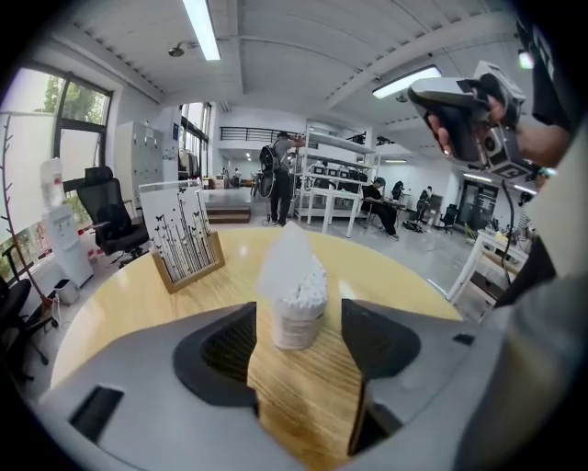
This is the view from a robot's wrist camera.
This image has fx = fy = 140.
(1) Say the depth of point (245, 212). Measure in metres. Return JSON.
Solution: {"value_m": 2.87}
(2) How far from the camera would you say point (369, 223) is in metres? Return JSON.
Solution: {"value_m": 3.50}
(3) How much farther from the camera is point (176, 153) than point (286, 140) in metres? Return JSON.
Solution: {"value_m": 0.59}
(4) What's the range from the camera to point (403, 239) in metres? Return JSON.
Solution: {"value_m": 2.64}
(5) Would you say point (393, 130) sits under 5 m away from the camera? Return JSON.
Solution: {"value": true}
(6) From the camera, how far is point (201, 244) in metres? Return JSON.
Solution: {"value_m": 0.19}
